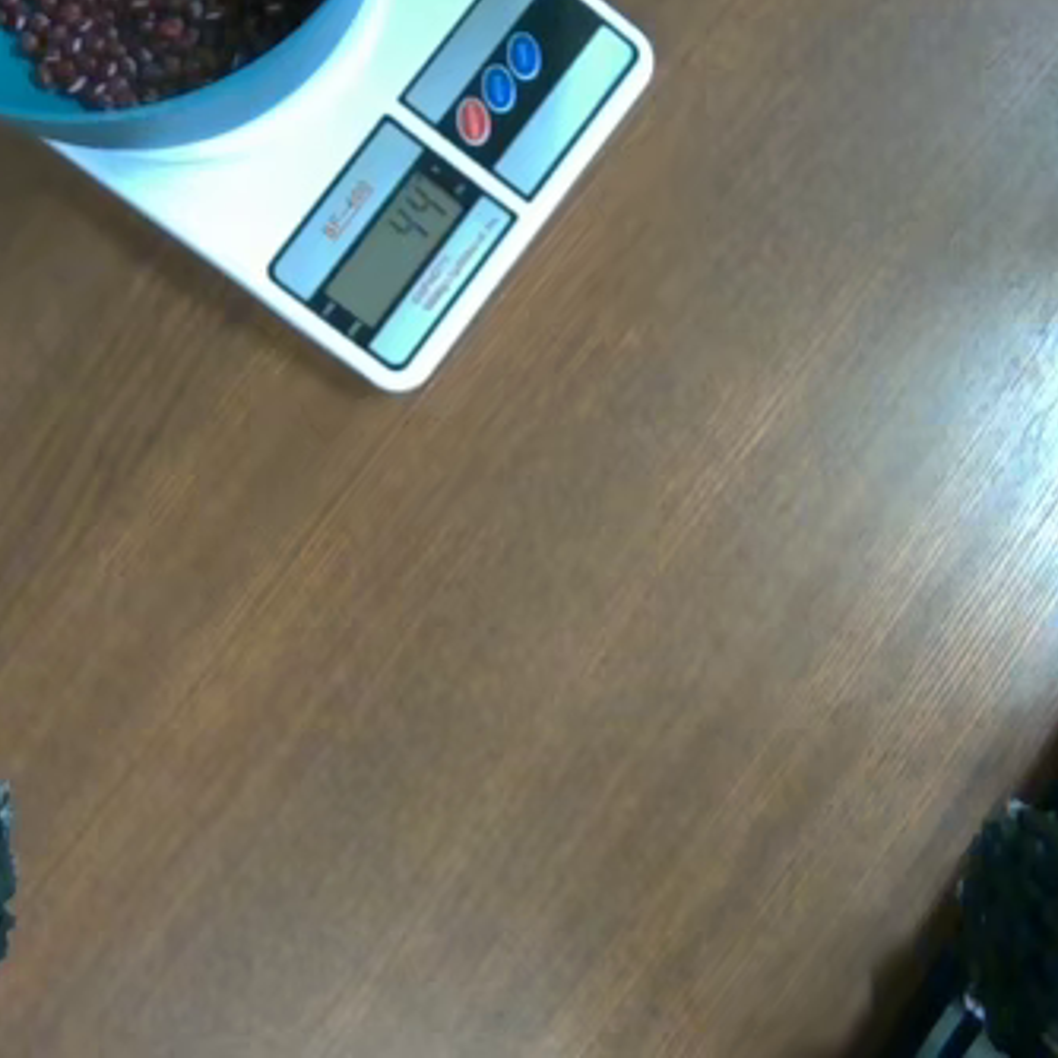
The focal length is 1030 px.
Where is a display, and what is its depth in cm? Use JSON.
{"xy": [410, 232], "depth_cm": 34.4}
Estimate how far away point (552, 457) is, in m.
0.359
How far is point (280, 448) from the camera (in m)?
0.355
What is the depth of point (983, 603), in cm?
36.2
